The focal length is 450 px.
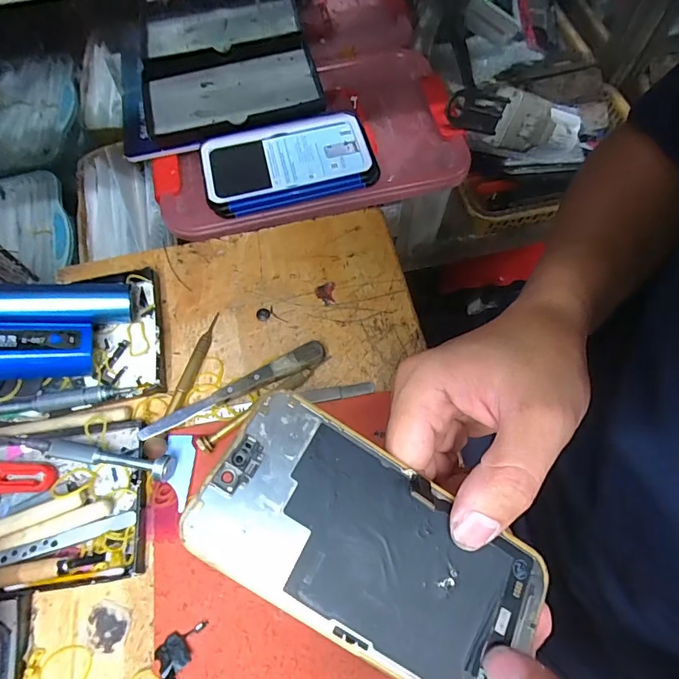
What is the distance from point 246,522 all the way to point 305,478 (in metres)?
0.027

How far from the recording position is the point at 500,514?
0.176 metres

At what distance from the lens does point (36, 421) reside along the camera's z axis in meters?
0.313

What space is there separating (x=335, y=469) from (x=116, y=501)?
0.195 meters

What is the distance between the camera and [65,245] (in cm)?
50.3

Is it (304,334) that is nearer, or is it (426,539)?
(426,539)

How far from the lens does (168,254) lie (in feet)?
1.240

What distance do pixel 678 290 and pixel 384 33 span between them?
1.393 ft

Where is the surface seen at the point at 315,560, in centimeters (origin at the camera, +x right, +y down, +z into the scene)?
(-0.9, 8.2, 16.7)

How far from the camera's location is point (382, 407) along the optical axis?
0.321 metres

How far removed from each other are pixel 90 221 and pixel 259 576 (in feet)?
1.516

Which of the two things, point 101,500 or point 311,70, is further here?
point 311,70

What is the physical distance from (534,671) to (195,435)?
0.768 ft

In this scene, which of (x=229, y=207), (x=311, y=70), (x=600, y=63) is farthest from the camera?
(x=600, y=63)

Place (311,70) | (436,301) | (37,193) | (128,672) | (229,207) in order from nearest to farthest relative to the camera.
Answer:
(128,672) → (229,207) → (311,70) → (37,193) → (436,301)

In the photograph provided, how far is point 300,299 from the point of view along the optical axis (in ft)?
1.182

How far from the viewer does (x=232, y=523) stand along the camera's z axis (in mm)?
162

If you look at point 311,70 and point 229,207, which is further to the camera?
point 311,70

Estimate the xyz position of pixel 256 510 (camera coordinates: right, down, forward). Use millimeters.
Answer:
(-31, 63, 167)

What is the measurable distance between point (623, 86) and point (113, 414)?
71.4cm

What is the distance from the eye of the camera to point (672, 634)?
0.962 ft

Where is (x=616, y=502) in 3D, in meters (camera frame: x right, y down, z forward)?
(0.178, 0.105, 0.289)

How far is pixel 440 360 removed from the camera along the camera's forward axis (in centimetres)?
20.1
